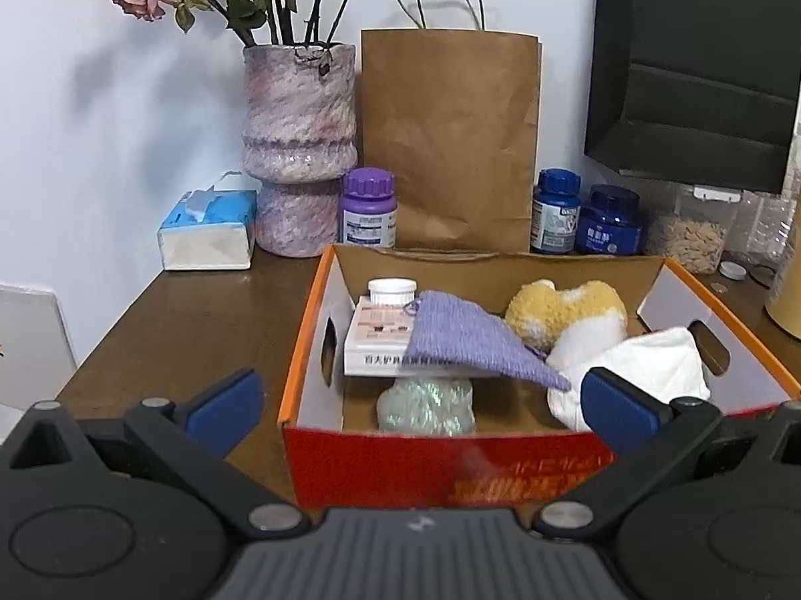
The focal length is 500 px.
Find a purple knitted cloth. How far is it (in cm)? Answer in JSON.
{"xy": [453, 329], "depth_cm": 30.9}
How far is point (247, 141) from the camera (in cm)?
50.9
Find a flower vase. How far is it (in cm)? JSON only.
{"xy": [298, 133], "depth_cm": 49.1}
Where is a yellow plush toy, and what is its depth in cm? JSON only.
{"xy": [539, 314], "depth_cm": 39.5}
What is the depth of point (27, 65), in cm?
55.4
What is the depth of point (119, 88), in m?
0.585
